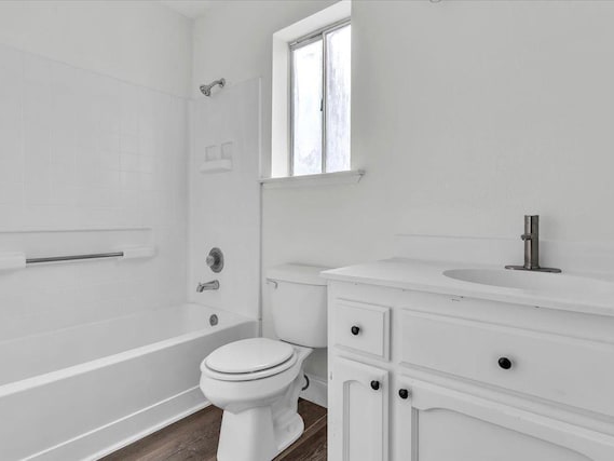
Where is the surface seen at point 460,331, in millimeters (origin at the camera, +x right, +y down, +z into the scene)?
(395, 261, 893)

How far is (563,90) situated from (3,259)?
2463 mm

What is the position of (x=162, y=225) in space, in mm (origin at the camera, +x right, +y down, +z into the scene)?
(-995, -37, 2447)

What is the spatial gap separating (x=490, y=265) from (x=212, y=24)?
7.59 ft

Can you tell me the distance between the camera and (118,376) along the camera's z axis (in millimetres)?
1580

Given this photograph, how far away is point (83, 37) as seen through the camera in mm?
2045

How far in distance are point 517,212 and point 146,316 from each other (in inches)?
86.9

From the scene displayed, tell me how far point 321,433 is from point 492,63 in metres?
1.71

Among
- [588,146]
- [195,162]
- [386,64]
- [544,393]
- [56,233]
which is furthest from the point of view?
[195,162]

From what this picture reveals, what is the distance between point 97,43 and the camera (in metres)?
2.10

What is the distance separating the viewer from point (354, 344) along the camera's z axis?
1.10 metres

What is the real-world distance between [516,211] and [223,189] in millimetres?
1706

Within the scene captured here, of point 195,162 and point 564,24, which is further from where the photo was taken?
point 195,162

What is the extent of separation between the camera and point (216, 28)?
93.5 inches

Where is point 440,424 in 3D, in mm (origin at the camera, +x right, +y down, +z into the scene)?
(360, 522, 934)

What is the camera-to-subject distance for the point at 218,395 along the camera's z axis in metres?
1.34

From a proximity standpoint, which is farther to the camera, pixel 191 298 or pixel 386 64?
pixel 191 298

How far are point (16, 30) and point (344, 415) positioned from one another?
236cm

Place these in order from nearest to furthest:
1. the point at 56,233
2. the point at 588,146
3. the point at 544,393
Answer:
the point at 544,393
the point at 588,146
the point at 56,233

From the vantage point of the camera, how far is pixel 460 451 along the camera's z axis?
0.90 meters

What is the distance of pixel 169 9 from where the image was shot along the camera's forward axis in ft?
7.94

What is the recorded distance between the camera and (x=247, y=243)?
219 cm

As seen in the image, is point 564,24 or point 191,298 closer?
point 564,24
